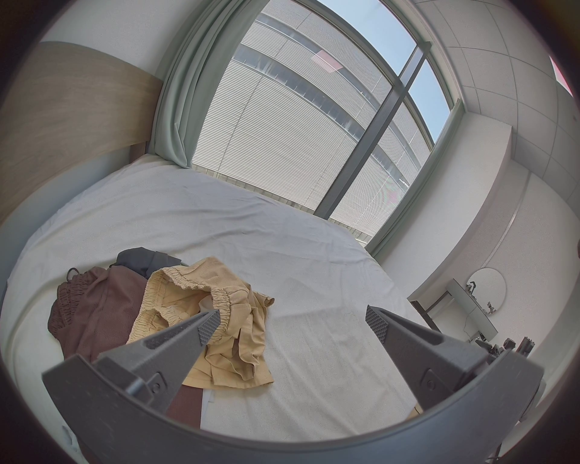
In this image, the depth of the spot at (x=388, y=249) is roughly 6.4 ft.
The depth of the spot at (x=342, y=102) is 3.5 ft.
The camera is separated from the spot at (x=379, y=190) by 5.4 ft.
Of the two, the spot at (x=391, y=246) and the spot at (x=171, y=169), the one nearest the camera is the spot at (x=171, y=169).
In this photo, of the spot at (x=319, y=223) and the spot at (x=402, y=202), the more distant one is the spot at (x=402, y=202).
